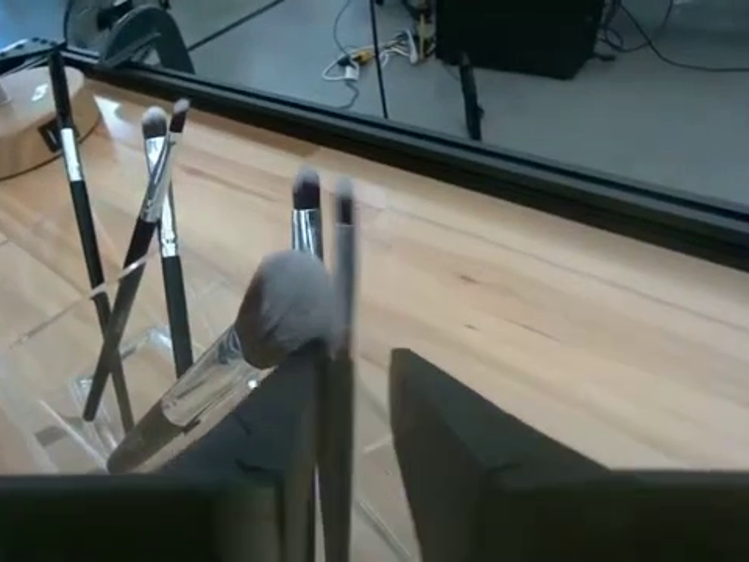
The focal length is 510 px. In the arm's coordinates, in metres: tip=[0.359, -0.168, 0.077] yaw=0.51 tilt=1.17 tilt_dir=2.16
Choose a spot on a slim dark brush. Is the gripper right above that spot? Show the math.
Slim dark brush: pixel (340, 281)
Where the gripper would land: (355, 369)
Error right in the picture: about 0.000 m
Error up in the picture: about 0.012 m
Picture right, in the arm's axes = (cos(yaw), sin(yaw)) = (cos(0.51), sin(0.51)) = (0.873, 0.488)
Picture up, in the arm's axes = (-sin(yaw), cos(yaw)) = (-0.488, 0.873)
Move = error right * picture right + error up * picture up = 0.000 * (0.873, 0.488) + 0.012 * (-0.488, 0.873) = (-0.006, 0.010) m
New position = tip + move = (0.359, -0.168) + (-0.006, 0.010) = (0.353, -0.158) m
Distance to move = sqrt((-0.006)^2 + 0.010^2) = 0.012 m
Lined up (within 0.02 m)? 0.012 < 0.02, so yes
